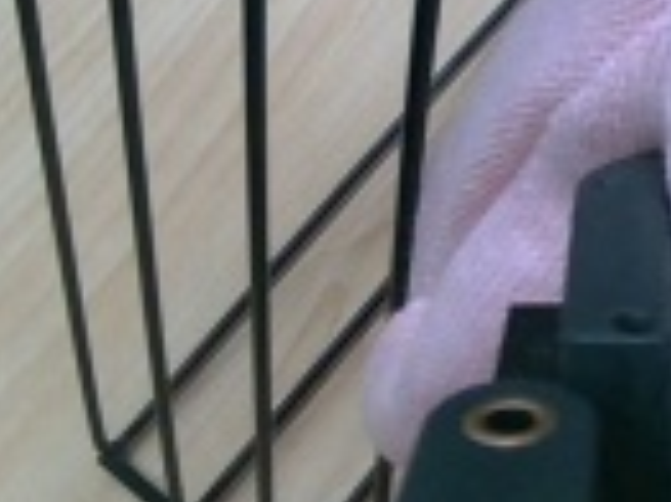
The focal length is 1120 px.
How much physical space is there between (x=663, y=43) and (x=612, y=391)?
0.041 metres

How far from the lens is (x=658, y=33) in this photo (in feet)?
0.334

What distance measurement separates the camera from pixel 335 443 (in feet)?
0.990

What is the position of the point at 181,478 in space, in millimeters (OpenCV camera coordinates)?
(-37, 59, 311)

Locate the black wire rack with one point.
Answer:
(238, 110)

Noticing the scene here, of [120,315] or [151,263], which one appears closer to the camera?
[151,263]

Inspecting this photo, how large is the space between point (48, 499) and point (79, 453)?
1.3 cm

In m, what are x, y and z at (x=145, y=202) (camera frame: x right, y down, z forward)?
(-0.034, -0.009, 0.225)

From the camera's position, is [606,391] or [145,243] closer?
[606,391]

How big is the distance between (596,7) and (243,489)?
0.219 m

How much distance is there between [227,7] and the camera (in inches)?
14.74

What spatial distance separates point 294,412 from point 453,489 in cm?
24.5

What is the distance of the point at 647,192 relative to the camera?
9.5 cm

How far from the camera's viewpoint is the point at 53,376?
13.27 inches

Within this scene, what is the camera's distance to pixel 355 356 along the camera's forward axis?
0.310 meters

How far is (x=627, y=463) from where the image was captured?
0.075 meters

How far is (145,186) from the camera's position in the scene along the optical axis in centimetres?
22.2

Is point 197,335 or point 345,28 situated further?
point 345,28
